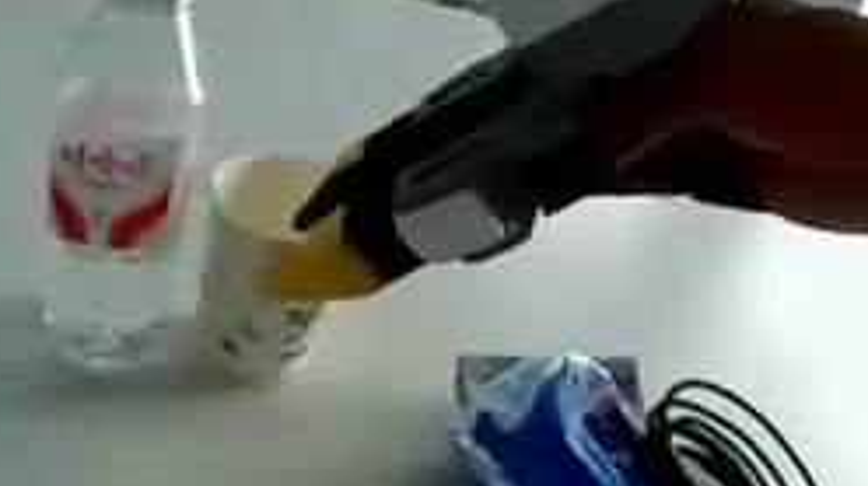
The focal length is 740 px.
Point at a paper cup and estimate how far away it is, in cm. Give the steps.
Pixel: (257, 330)
Endpoints: (256, 379), (267, 156)
Size in the image = sqrt((267 - 256)**2 + (379 - 156)**2) = 223 px
Real size ~ 9.5 cm
Depth = focal length * real size / size in the image = 740 * 9.5 / 223 = 31.5 cm
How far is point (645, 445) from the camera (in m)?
0.32
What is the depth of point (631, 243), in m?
0.57
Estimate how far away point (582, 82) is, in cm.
19.5
